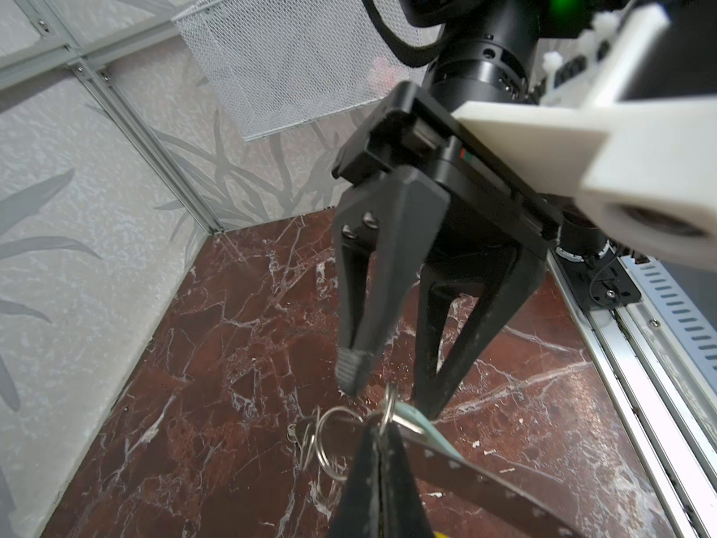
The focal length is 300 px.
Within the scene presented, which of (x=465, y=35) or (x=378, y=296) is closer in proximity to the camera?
(x=378, y=296)

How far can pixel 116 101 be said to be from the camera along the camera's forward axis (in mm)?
628

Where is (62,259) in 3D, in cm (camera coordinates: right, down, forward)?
(-48.2, -1.4, 53.6)

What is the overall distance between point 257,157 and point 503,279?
0.708 meters

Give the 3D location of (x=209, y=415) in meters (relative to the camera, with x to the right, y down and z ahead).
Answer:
(-0.211, 0.197, 0.454)

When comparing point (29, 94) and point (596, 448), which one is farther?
point (29, 94)

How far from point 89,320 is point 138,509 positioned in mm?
312

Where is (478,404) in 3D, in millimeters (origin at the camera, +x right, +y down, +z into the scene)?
(142, 149, 343)

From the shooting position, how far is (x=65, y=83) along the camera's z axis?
575 millimetres

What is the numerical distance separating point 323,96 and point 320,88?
1.3cm

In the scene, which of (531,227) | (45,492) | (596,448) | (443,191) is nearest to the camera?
(443,191)

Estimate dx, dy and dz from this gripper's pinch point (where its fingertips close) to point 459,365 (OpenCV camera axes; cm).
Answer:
(3.6, -1.2, 3.1)

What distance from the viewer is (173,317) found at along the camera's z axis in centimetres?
62.4

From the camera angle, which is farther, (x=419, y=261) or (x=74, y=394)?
(x=74, y=394)

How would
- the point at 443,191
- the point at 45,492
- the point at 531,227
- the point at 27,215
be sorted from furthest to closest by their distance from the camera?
the point at 27,215 → the point at 45,492 → the point at 531,227 → the point at 443,191

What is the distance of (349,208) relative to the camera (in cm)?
13.6

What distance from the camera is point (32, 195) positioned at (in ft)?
1.682

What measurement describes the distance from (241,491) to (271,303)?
27.0cm

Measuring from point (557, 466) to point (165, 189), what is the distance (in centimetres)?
86.8

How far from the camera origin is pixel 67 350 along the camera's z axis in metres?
0.519

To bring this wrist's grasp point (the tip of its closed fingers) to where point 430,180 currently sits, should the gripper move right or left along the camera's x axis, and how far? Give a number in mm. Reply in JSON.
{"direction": "right", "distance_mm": 18}

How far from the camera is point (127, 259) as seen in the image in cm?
63.7

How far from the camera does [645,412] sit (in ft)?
0.936

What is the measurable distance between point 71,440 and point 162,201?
45.5 centimetres

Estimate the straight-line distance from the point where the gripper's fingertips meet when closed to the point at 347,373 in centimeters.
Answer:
2.9

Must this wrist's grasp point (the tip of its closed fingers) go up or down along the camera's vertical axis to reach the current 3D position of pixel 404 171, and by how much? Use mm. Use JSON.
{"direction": "up", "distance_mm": 82}

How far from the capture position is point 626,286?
0.361 meters
